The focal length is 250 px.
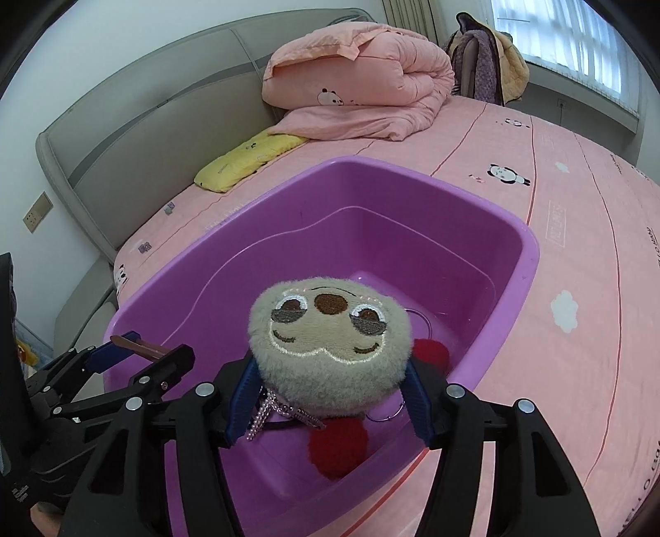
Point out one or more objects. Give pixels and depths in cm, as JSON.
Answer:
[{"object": "plush sloth clip", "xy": [330, 343], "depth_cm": 9.3}]

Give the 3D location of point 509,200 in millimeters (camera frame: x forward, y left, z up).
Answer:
(436, -391, 180)

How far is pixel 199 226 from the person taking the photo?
61.4 cm

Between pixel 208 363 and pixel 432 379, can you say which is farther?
pixel 208 363

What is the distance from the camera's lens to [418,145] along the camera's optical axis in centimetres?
66.1

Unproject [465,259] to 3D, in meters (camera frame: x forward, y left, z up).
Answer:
(0.226, -0.133, 0.022)

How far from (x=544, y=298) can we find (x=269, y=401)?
41.5cm

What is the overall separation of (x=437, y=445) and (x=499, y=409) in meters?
0.027

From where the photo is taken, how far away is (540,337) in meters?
0.259

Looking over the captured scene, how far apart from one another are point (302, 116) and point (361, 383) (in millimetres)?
964

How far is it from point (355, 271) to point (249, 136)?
87.4cm

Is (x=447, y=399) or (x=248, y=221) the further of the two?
(x=248, y=221)

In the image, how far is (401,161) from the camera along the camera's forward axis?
610mm

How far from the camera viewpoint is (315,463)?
189mm

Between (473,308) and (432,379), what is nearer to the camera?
(432,379)

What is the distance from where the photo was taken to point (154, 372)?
0.111 meters

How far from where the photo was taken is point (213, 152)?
83.3cm

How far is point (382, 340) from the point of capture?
0.095 meters
